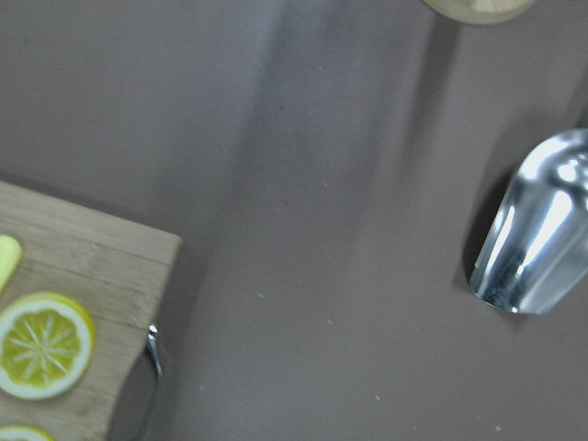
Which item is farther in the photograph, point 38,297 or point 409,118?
point 409,118

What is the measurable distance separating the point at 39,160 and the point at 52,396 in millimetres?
157

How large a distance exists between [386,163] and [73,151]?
9.05 inches

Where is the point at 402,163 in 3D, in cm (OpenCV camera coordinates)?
(8.5, -4.4, 33.6)

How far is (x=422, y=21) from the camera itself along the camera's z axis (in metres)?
0.348

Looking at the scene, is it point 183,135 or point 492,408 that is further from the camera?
point 492,408

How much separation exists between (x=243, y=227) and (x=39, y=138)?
0.154 m

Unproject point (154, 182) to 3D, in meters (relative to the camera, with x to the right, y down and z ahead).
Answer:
(-0.101, -0.026, 0.306)

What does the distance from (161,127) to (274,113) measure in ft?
0.275

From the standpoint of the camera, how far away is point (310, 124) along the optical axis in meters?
0.327

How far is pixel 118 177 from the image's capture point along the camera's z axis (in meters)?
0.302

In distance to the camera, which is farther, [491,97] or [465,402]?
[491,97]

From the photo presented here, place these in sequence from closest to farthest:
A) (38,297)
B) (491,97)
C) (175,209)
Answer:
(38,297) → (175,209) → (491,97)

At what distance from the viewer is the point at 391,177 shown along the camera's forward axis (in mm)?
334

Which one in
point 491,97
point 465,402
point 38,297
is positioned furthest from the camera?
point 491,97

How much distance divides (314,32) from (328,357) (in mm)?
250

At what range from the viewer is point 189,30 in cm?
31.8

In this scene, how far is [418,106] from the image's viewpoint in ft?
1.121

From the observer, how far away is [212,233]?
309mm

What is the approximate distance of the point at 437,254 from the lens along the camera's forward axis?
0.336m

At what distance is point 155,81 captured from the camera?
311 millimetres

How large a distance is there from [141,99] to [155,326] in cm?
16.3

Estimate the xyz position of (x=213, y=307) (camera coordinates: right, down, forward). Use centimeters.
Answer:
(-5.9, 6.4, 30.6)
